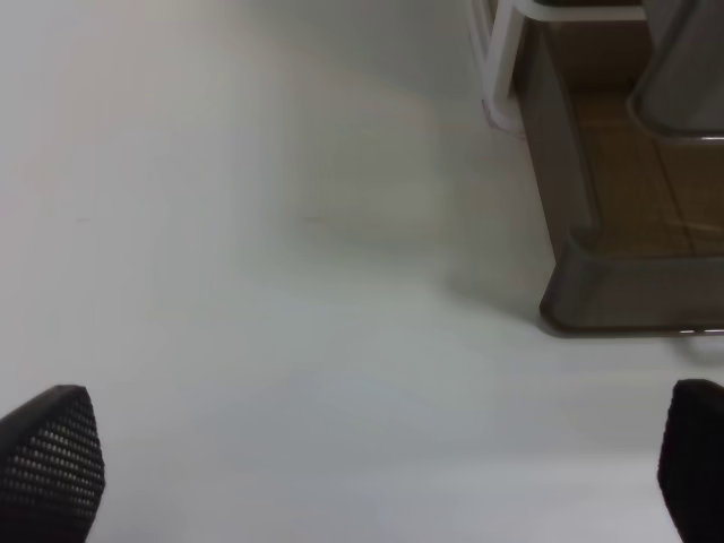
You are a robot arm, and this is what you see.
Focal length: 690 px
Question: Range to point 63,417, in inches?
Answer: approximately 4.2 inches

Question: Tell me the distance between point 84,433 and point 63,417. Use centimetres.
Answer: approximately 0.9 centimetres

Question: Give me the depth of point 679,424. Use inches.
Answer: approximately 4.5 inches

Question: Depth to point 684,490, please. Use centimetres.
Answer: approximately 11.3 centimetres

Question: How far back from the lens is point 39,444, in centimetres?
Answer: approximately 10.1 centimetres

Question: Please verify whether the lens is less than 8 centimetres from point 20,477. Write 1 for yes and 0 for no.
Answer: 0

